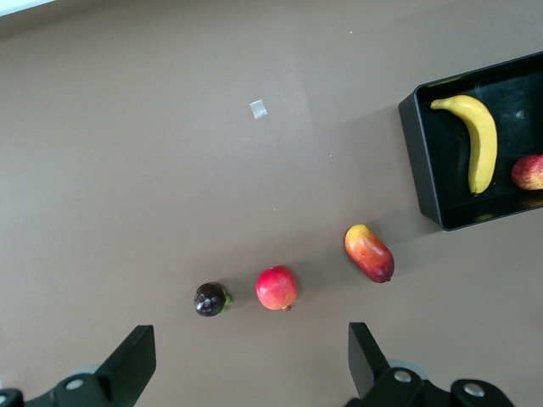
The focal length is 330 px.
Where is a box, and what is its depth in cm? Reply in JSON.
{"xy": [507, 86], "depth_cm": 59.8}
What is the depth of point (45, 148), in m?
0.628
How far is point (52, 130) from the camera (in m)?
0.623
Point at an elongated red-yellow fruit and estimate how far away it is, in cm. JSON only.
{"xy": [368, 252], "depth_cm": 59.4}
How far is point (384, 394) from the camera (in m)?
0.096
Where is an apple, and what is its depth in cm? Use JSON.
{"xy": [527, 173], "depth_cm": 57.7}
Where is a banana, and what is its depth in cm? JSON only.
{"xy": [464, 106], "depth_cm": 57.2}
